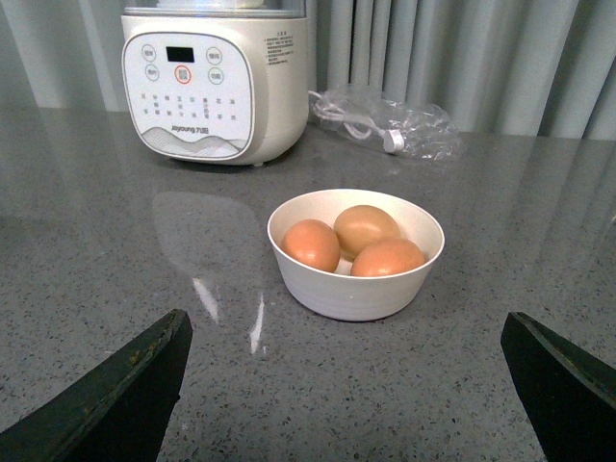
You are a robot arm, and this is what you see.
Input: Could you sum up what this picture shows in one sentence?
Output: A white bowl holding three brownish eggs sits on a dark speckled countertop, with a white kitchen appliance and a clear plastic bag behind it.
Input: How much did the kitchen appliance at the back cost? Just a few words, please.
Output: Can't tell from the photo.
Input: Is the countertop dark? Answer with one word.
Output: Yes
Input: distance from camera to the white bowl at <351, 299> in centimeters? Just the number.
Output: 23.1
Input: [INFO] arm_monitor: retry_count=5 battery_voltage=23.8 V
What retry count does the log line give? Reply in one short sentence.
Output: The retry count is 5.
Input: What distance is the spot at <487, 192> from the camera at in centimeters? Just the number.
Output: 44.0
